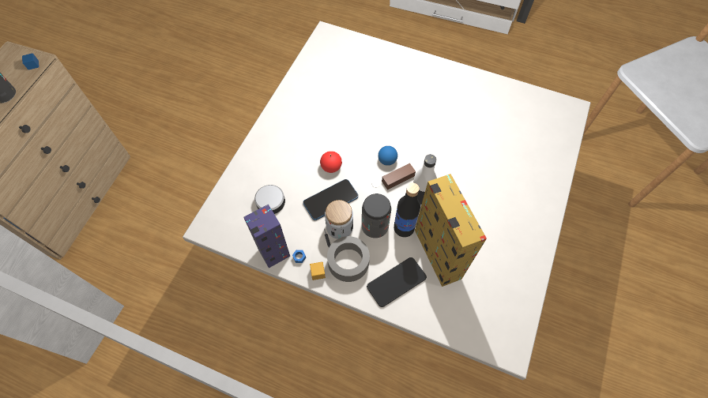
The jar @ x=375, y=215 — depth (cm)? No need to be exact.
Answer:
125
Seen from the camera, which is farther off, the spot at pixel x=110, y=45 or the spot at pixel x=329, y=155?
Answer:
spot at pixel x=110, y=45
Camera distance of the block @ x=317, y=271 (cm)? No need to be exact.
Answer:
128
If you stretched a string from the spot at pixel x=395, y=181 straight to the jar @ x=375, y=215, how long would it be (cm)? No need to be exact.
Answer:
20
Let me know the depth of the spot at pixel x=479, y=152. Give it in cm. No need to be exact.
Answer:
150
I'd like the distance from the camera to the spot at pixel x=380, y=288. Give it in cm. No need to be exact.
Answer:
129
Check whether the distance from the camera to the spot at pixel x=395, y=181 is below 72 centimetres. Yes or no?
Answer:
No
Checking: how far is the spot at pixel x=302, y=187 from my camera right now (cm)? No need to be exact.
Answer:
144
